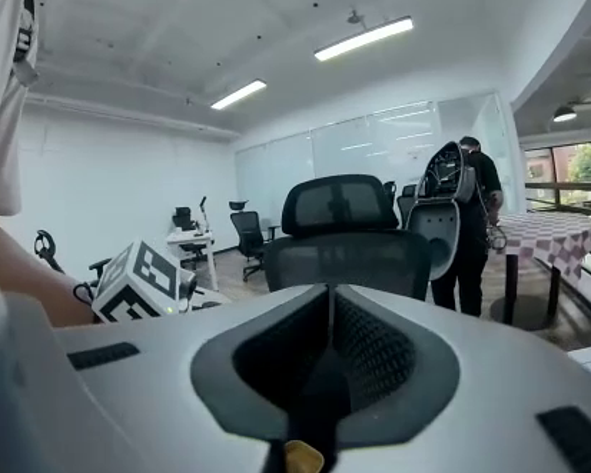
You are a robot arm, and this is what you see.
**checking depth order, point [438, 6] or the person at [471, 209] nearer the camera? Not visible? Then just say 'missing'.**
person at [471, 209]

**i need the depth for point [454, 135]
Report lengths in centimeters. No need to be exact. Just the number.**
227

**Compute the depth of point [369, 166] in camera coordinates. Report lengths in centimeters. No need to be exact. Just the number.**
303

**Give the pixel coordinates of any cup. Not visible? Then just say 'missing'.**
missing

